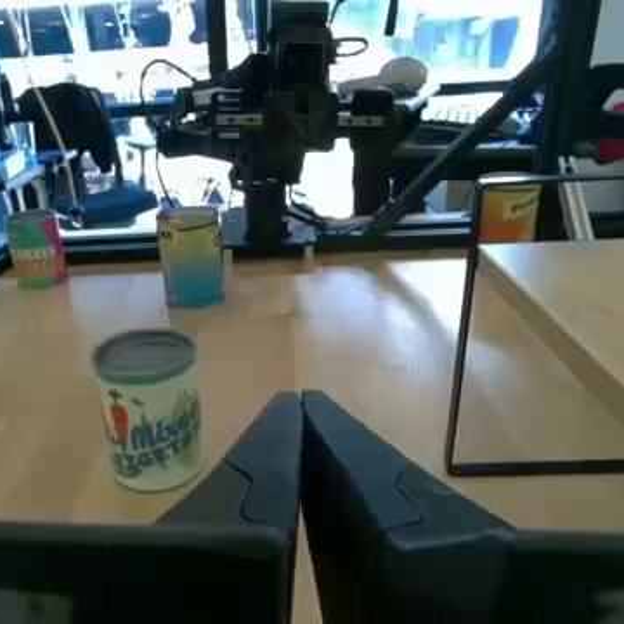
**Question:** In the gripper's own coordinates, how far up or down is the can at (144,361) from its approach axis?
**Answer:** 3.4 in down

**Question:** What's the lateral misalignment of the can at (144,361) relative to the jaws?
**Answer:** 2.8 in left

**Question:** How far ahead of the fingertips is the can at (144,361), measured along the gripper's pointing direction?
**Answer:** 8.5 in

